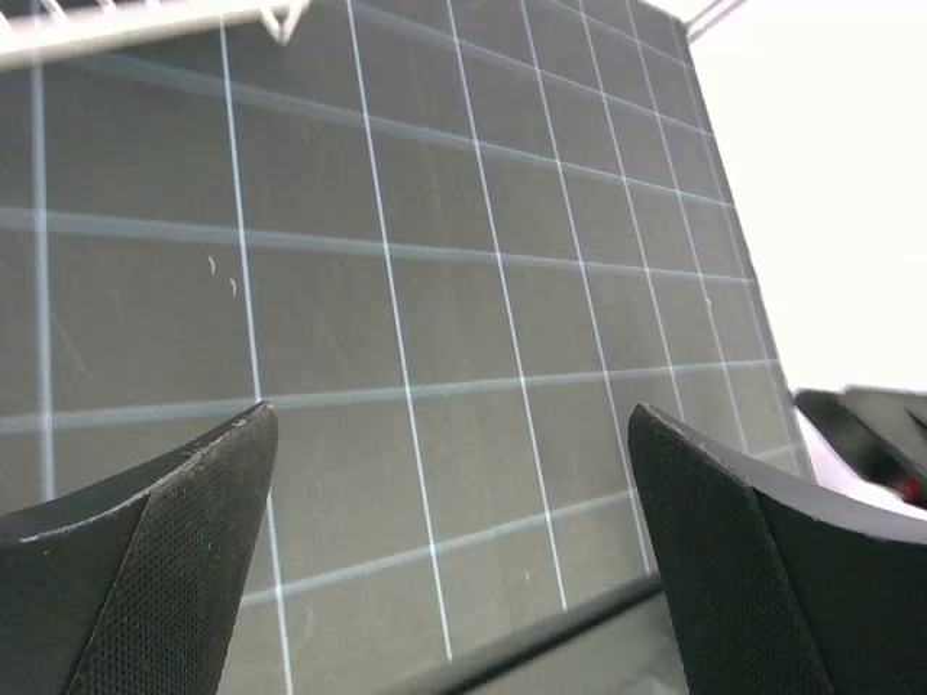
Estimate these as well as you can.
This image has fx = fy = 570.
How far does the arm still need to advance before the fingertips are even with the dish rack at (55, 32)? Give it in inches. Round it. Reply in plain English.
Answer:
Something like 9 inches.
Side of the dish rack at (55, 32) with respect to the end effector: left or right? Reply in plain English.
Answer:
Easy: left.
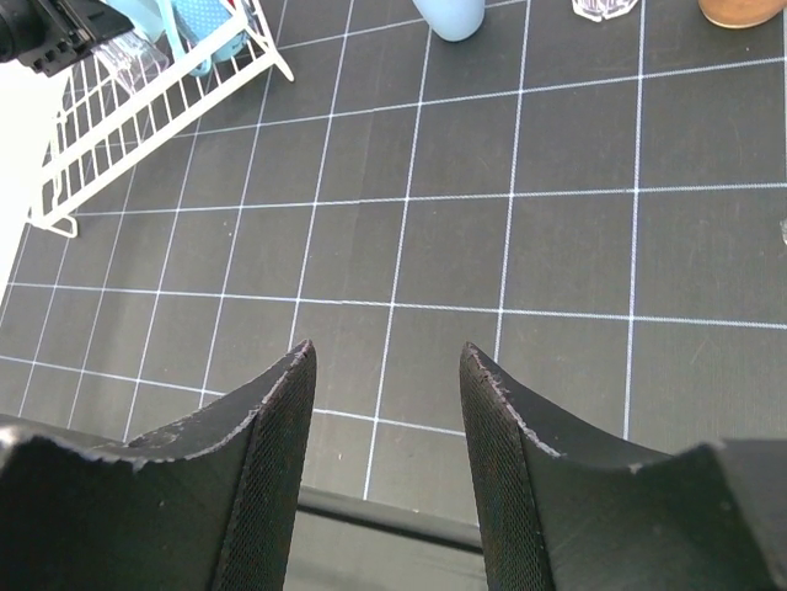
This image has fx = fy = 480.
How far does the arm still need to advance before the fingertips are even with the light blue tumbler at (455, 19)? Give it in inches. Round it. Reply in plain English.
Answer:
Something like 17 inches.
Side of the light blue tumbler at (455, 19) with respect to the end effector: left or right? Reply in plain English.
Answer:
Easy: right.
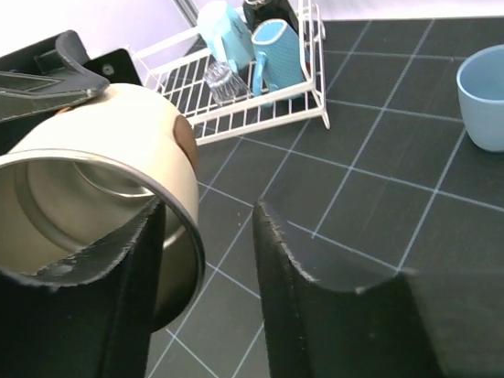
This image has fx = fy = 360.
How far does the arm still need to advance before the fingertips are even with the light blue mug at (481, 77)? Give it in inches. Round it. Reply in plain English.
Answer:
Something like 10 inches.
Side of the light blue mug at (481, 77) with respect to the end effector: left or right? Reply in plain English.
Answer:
Easy: right.
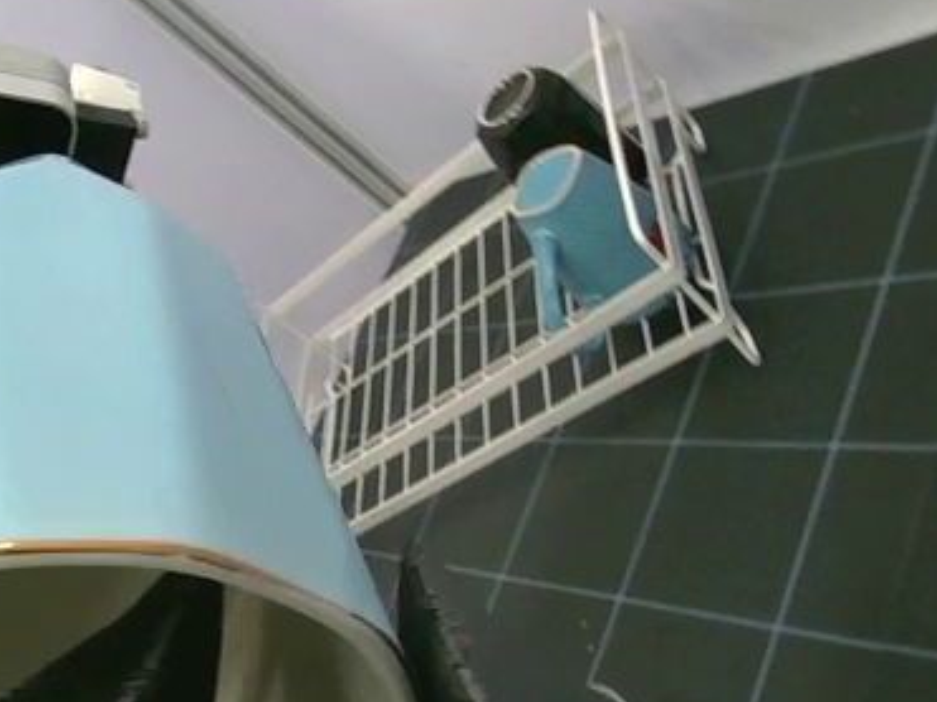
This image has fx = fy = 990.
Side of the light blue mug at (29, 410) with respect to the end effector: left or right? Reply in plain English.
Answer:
Easy: left.
